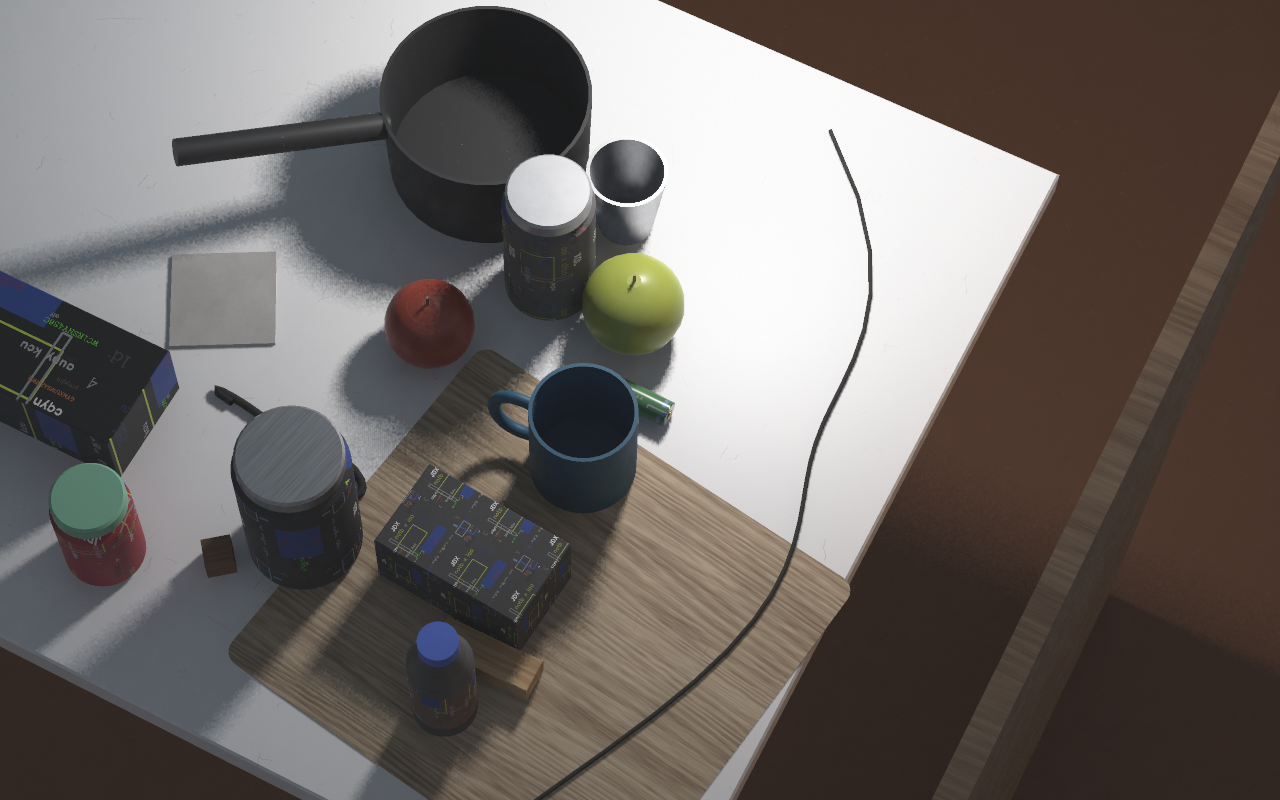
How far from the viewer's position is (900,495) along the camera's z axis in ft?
10.103

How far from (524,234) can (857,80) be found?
1.158 m

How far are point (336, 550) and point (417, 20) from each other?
0.521m

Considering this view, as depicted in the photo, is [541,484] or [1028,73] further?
[1028,73]

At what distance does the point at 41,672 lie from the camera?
2970mm

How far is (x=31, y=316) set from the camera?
226.5cm

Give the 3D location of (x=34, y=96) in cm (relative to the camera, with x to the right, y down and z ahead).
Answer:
(-50.5, -25.3, 243.2)

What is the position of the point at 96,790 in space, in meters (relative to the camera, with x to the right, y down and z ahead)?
(-0.543, 0.390, 2.915)

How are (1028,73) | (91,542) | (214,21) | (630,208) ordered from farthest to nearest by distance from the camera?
1. (1028,73)
2. (214,21)
3. (630,208)
4. (91,542)

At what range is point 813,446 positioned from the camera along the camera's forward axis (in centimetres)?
229.4

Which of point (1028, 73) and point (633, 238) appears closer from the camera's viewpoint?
point (633, 238)

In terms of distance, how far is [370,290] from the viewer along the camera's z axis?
235.4cm

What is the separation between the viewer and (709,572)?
224.7 centimetres

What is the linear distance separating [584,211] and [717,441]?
0.716 ft

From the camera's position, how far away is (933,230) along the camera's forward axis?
239.0 centimetres

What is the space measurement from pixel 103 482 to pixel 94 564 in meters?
0.070

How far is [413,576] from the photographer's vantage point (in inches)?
86.64
